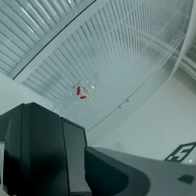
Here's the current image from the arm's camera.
What distance is point [102, 96] from the camera at? [metres] Roughly is fine. Leave out the unit.
0.92
Would point [9, 21] be farther from the viewpoint than point [92, 140]?
no
closer one? point [131, 120] / point [109, 17]
point [109, 17]
between point [62, 19] and point [110, 5] which is further from camera
point [110, 5]
What is the Euclidean distance between point [110, 5] and point [109, 17]? [metres] Roughly is fine. Leave out the unit.
0.05
